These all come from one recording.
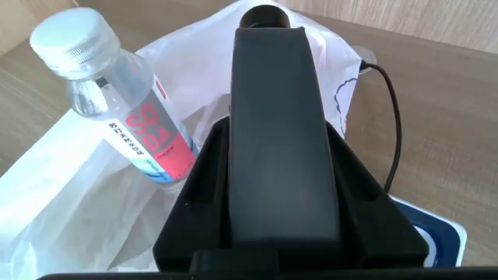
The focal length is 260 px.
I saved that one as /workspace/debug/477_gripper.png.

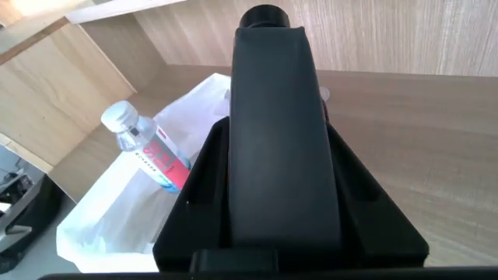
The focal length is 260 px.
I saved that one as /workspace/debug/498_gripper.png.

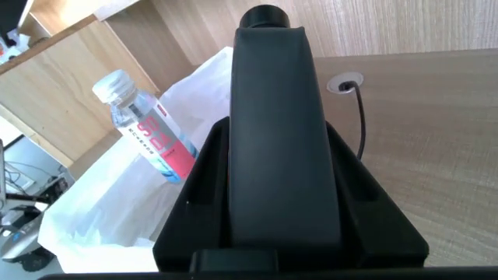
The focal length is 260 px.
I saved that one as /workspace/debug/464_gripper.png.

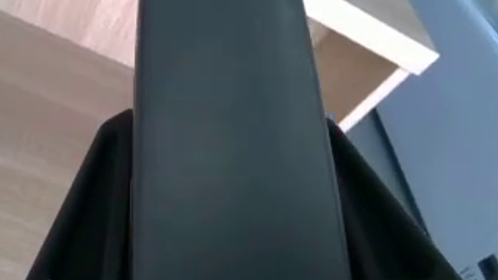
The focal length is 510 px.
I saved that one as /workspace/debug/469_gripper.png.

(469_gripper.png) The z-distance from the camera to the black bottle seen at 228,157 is 84 mm.
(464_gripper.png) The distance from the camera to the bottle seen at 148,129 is 290 mm.
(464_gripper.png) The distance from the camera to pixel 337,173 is 88 mm.
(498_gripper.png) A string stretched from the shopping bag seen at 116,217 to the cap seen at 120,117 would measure 178 mm.
